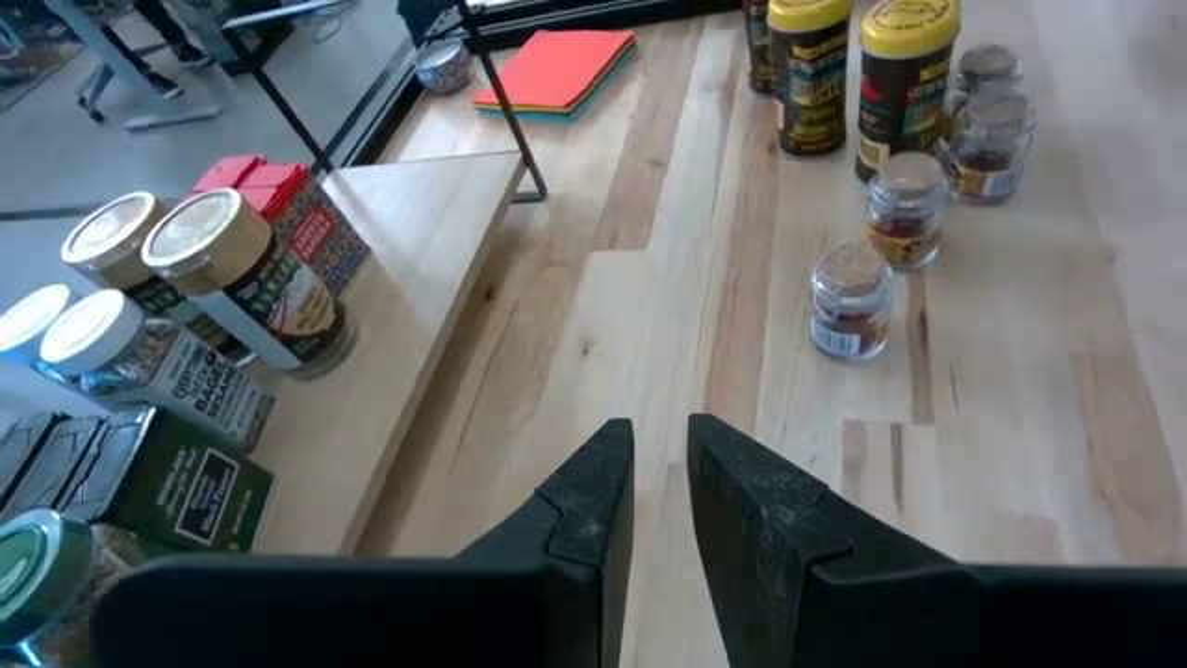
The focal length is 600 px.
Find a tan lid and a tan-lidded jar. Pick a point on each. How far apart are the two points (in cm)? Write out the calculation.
Tan lid: at (104, 238), depth ≈ 33.6 cm
Tan-lidded jar: at (216, 251), depth ≈ 30.0 cm
Offset across the image ≈ 8.7 cm
Depth offset = 33.6 − 30.0 = 3.6 cm
Distance = √(offset across the image² + depth offset²) = √(8.7² + 3.6²) = 9.4 cm
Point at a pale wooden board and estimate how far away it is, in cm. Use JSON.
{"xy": [421, 206], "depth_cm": 46.3}
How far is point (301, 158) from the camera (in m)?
2.541
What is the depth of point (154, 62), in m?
3.684
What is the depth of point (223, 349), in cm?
39.8
